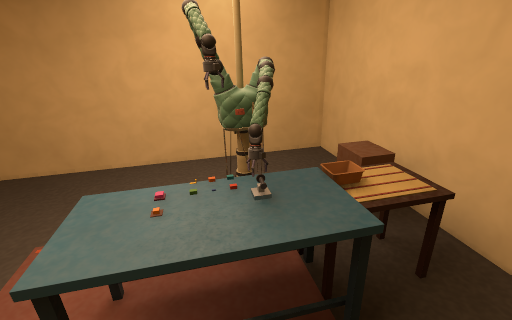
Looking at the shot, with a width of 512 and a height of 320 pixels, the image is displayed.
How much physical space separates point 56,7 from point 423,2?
157.80 inches

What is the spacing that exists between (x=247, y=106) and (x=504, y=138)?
1.821m

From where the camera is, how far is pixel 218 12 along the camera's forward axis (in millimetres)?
3609

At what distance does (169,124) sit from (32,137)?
71.02 inches

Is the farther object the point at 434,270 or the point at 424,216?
the point at 424,216

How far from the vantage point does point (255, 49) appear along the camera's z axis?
3886 mm

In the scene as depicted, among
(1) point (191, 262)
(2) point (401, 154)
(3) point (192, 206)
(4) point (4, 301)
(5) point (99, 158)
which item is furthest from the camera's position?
(5) point (99, 158)

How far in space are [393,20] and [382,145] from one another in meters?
1.327

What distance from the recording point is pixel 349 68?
3.596 m

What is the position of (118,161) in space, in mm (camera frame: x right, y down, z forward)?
(-2071, 23, 4001)

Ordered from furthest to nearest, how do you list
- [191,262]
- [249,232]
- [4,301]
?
[4,301]
[249,232]
[191,262]

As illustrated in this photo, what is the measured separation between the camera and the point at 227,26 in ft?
12.120

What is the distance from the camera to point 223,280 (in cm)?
193.6

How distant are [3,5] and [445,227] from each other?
17.313 ft

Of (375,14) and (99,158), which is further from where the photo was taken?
(99,158)

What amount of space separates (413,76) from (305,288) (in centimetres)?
219.8

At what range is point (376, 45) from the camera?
9.950 ft

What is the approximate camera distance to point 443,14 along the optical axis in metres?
2.209

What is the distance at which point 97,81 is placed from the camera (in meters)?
3.568

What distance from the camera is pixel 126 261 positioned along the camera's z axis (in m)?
1.067

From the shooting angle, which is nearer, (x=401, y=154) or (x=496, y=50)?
(x=496, y=50)

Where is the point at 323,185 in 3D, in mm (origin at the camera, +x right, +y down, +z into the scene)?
(414, 156, 1629)

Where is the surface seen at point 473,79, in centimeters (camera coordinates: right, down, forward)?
(166.3, -61.5, 203.1)
